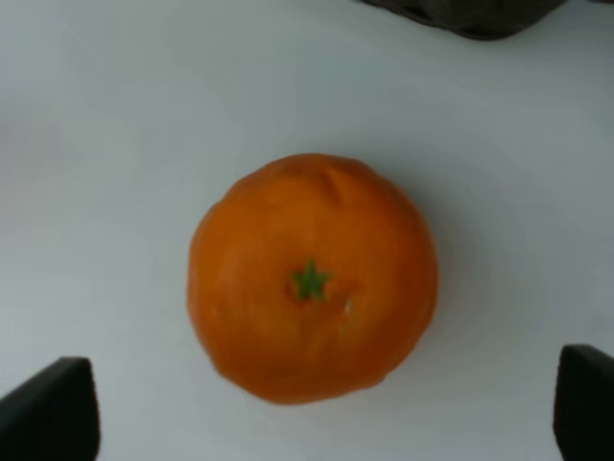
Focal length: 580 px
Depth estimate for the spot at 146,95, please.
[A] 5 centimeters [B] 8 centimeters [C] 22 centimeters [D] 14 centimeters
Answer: [C]
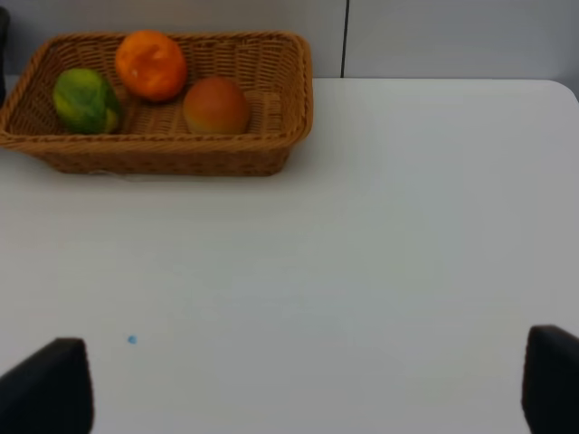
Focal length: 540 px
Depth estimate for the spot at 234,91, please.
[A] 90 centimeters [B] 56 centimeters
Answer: [B]
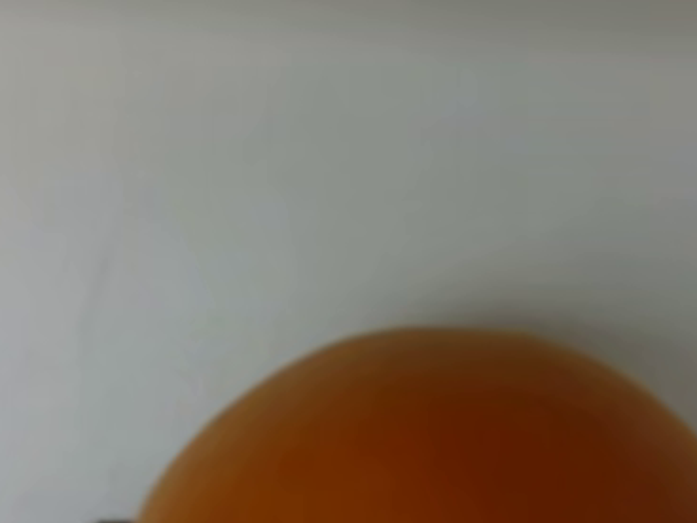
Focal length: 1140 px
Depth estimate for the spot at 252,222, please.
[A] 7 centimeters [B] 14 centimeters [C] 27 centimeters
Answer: [B]
